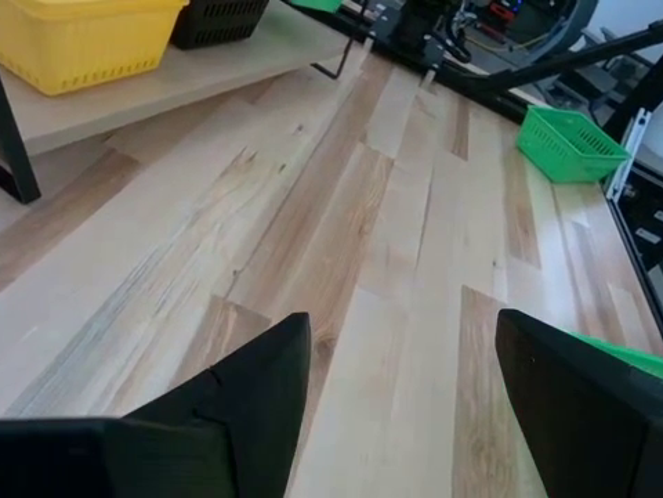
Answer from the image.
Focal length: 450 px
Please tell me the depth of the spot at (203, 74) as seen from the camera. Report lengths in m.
approximately 0.369 meters

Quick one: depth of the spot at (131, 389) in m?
approximately 0.228 meters

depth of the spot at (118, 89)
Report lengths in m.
approximately 0.313 meters

